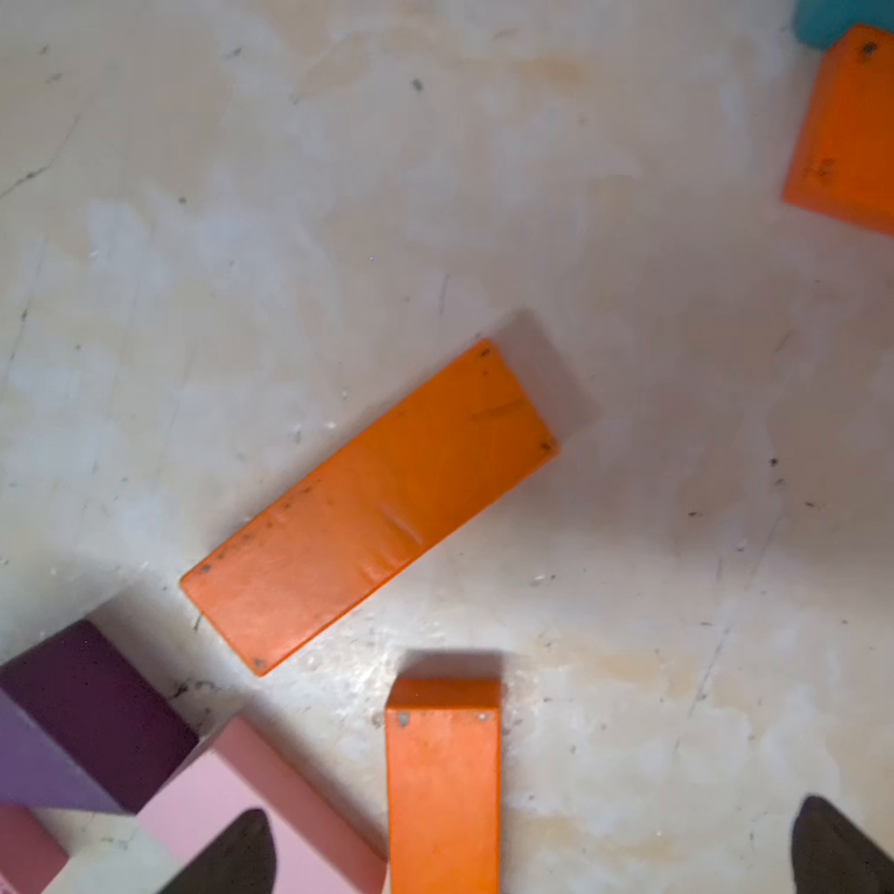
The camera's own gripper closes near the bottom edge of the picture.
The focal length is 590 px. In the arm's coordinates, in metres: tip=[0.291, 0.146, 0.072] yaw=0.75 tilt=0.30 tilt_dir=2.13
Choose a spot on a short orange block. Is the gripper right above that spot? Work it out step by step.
Short orange block: at (441, 715)
Going straight down, the gripper lands at: (508, 681)
Gap right in the picture ≈ -0.018 m
Gap up in the picture ≈ -0.003 m
Picture right, in the arm's axes = (cos(yaw), sin(yaw)) = (cos(0.75), sin(0.75)) = (0.732, 0.682)
Picture up, in the arm's axes = (-sin(yaw), cos(yaw)) = (-0.682, 0.732)
Move = gap right × picture right + gap up × picture up = -0.018 × (0.732, 0.682) + (-0.003) × (-0.682, 0.732) = (-0.011, -0.014) m
New position = tip + move = (0.291, 0.146) + (-0.011, -0.014) = (0.280, 0.132) m
Distance to move = √((-0.011)² + (-0.014)²) = 0.018 m
Lined up (within 0.02 m)? 0.018 < 0.02, so yes
